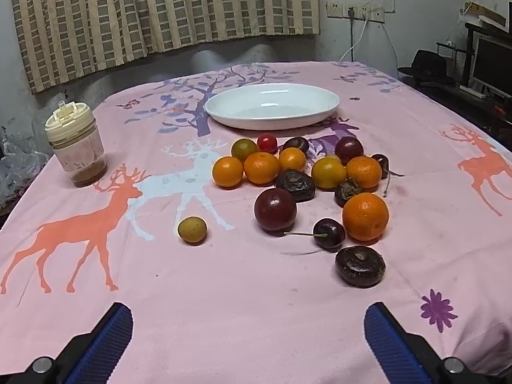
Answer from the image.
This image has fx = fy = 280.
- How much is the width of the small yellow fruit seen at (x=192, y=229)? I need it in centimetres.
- roughly 3.0 cm
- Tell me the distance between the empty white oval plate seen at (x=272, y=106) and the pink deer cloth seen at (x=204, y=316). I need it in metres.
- Just about 0.469 m.
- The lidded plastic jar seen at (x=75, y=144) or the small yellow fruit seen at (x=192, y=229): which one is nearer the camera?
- The small yellow fruit.
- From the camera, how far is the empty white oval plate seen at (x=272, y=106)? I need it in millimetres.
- The depth is 545 mm.
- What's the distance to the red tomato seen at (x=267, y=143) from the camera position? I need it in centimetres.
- About 39.1 cm from the camera.
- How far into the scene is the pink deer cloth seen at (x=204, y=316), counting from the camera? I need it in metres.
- That's 0.214 m.
